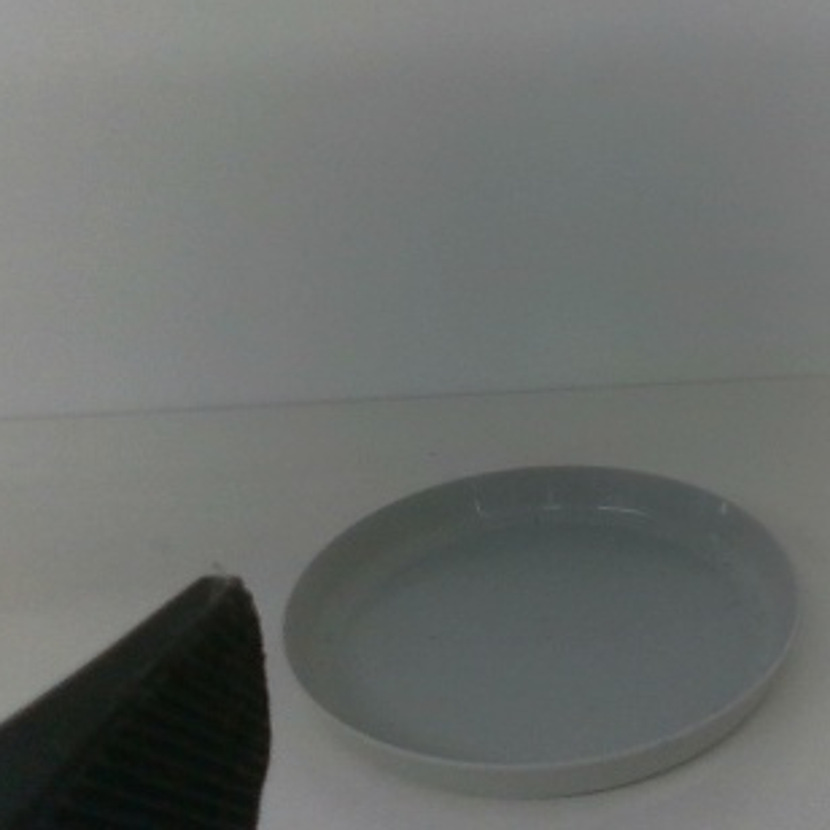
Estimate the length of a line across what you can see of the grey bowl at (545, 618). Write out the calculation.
Real size ≈ 18.0 cm
Opposite edges: (290, 660), (796, 603)
Size in pixels = √((796 - 290)² + (660 - 603)²) = 509 px
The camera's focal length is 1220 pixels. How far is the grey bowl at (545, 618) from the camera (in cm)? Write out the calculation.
Depth = focal length · real size / size in pixels = 1220 · 18.0 / 509 = 43.1 cm
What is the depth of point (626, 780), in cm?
37.9
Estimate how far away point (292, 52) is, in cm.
59.8
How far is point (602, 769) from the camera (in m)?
0.37
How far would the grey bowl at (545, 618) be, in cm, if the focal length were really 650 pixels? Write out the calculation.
Depth = focal length · real size / size in pixels = 650 · 18.0 / 509 = 23.0 cm
